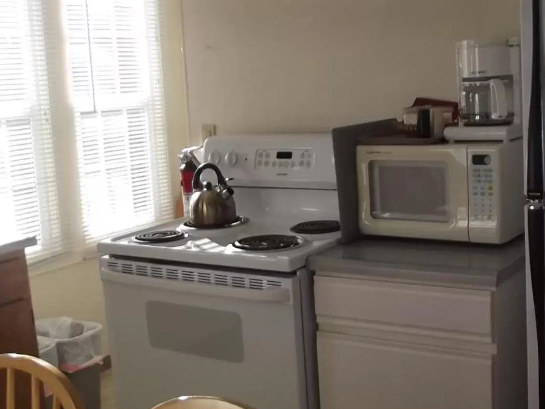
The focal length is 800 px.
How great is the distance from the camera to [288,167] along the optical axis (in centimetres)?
285

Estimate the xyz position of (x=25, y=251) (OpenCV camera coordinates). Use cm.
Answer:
(-113, 22, 375)

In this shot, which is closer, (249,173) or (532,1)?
(532,1)

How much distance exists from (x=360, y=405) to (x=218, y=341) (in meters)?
0.47

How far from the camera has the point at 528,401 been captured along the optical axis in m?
2.02

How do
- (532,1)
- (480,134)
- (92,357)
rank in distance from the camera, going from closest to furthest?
1. (532,1)
2. (480,134)
3. (92,357)

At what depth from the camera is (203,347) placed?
2492 millimetres

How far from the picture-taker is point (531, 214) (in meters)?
1.85

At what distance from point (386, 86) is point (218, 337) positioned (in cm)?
108

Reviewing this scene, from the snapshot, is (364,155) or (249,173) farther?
(249,173)

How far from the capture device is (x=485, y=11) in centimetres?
259

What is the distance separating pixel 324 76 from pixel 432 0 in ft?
1.66

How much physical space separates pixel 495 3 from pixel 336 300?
110cm

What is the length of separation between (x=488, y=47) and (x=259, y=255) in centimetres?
91

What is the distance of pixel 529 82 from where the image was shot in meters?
1.82

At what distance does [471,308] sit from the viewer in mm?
2064

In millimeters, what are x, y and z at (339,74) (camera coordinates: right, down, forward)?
(249, -480, 2964)

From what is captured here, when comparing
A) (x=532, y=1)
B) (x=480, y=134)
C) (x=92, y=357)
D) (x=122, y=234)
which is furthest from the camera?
(x=92, y=357)

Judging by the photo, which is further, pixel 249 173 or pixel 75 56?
pixel 75 56

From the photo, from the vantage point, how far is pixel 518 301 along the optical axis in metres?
2.20

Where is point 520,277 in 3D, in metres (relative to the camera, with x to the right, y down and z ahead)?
(0.69, 0.20, 2.20)

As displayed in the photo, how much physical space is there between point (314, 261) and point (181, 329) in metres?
0.51

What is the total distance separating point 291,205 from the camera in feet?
9.51
